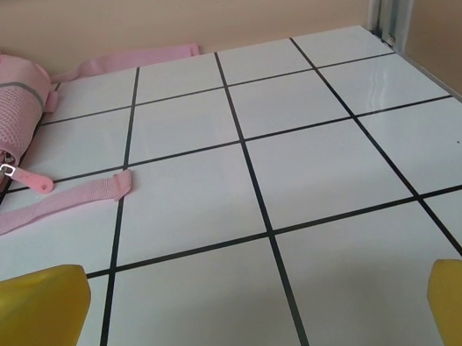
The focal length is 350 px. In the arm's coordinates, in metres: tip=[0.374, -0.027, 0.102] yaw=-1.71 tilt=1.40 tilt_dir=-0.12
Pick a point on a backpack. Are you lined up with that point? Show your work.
Backpack: pixel (10, 88)
Going straight down, the gripper lands: below the image
Gap right in the image ≈ -0.236 m
Gap up in the image ≈ 0.247 m
Image right, in the arm's axes = (cos(yaw), sin(yaw)) = (cos(-1.71), sin(-1.71)) = (-0.139, -0.990)
Image up, in the arm's axes = (-sin(yaw), cos(yaw)) = (0.990, -0.139)
Move = gap right × image right + gap up × image up = -0.236 × (-0.139, -0.990) + 0.247 × (0.990, -0.139) = (0.277, 0.199) m
Goal = tip + move = (0.374, -0.027) + (0.277, 0.199) = (0.651, 0.172) m
Length of the move = √(0.277² + 0.199²) = 0.341 m
Lined up (within 0.02 m)? 0.341 ≥ 0.02, so no
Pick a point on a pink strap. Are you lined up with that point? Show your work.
Pink strap: pixel (123, 60)
Going straight down, the gripper lands: below the image
Gap right in the image ≈ -0.176 m
Gap up in the image ≈ 0.382 m
Image right, in the arm's axes = (cos(yaw), sin(yaw)) = (cos(-1.71), sin(-1.71)) = (-0.139, -0.990)
Image up, in the arm's axes = (-sin(yaw), cos(yaw)) = (0.990, -0.139)
Move = gap right × image right + gap up × image up = -0.176 × (-0.139, -0.990) + 0.382 × (0.990, -0.139) = (0.403, 0.121) m
Goal = tip + move = (0.374, -0.027) + (0.403, 0.121) = (0.777, 0.094) m
Length of the move = √(0.403² + 0.121²) = 0.421 m
Lined up (within 0.02 m)? 0.421 ≥ 0.02, so no
